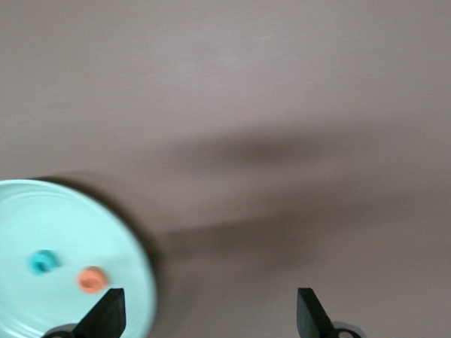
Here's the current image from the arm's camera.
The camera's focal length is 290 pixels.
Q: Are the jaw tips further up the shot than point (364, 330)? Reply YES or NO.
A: YES.
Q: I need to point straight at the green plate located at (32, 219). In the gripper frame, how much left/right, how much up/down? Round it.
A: The sideways and vertical offset from the gripper's axis to the green plate located at (32, 219) is 7 in to the left and 1 in up.
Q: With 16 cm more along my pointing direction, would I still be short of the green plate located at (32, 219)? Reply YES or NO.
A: NO
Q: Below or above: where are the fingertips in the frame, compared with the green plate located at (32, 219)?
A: In the frame, the fingertips are below the green plate located at (32, 219).
